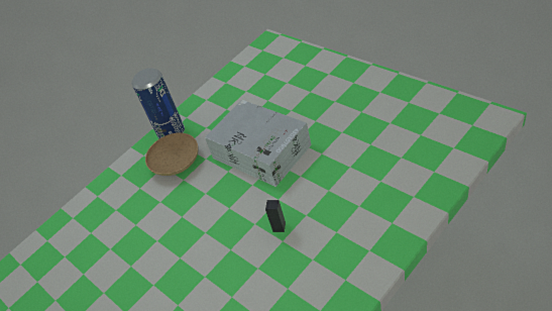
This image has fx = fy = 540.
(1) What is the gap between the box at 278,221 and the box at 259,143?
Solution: ~0.07 m
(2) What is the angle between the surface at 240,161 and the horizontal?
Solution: ~90°
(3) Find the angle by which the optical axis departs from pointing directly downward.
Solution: ~44°
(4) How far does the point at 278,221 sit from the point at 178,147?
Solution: ~0.27 m
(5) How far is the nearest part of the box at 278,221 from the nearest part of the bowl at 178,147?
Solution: ~0.19 m
